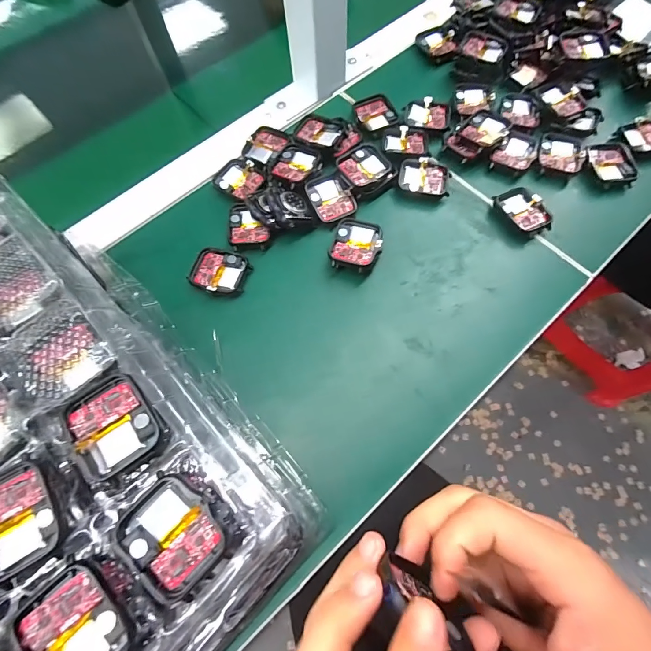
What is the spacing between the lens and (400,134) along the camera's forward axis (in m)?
0.33

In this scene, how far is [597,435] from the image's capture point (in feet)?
2.99

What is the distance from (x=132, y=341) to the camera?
7.69 inches

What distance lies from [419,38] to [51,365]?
1.503 ft

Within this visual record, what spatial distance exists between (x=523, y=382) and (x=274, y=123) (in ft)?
3.03

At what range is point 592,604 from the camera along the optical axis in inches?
5.42

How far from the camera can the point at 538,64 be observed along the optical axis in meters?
0.35

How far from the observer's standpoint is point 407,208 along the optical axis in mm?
314

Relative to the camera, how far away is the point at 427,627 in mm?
124

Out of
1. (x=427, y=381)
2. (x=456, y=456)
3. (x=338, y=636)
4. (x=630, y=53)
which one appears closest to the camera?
(x=338, y=636)

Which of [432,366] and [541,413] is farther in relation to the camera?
[541,413]

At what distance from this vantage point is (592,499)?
2.785 feet

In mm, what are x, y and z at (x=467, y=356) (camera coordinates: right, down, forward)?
(106, 23, 260)

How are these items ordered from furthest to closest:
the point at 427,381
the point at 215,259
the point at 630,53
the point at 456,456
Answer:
the point at 456,456, the point at 630,53, the point at 215,259, the point at 427,381

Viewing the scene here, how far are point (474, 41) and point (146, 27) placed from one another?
0.56 metres

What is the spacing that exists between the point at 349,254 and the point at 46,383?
0.21 meters

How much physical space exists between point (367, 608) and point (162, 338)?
20.1 centimetres

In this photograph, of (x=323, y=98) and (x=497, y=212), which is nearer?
(x=497, y=212)

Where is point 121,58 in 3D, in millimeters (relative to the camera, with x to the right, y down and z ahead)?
(-654, -854, 1118)

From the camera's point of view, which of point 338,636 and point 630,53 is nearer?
point 338,636

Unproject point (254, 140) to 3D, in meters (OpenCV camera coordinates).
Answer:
(-0.068, -0.176, 0.332)

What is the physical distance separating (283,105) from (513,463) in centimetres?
93.8

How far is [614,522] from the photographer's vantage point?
0.83 meters
